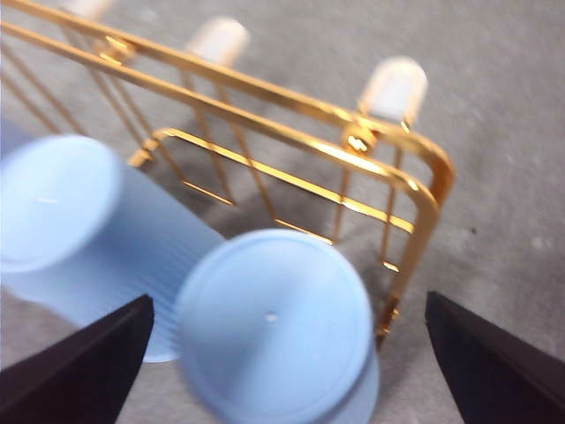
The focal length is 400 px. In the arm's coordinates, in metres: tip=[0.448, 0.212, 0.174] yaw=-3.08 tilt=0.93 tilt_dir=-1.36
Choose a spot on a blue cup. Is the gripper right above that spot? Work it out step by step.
Blue cup: at (97, 238)
Where the gripper would land: (292, 306)
Offset right in the picture ≈ -0.065 m
Offset up in the picture ≈ 0.024 m
Picture right, in the arm's axes = (cos(yaw), sin(yaw)) = (cos(-3.08), sin(-3.08)) = (-0.998, -0.062)
Picture up, in the arm's axes = (-sin(yaw), cos(yaw)) = (0.062, -0.998)
Move = offset right · picture right + offset up · picture up = -0.065 · (-0.998, -0.062) + 0.024 · (0.062, -0.998) = (0.066, -0.020) m
Goal = tip + move = (0.448, 0.212) + (0.066, -0.020) = (0.514, 0.192) m
Distance to move = √(0.066² + (-0.020)²) = 0.069 m
Lined up (within 0.02 m)? 0.069 ≥ 0.02, so no
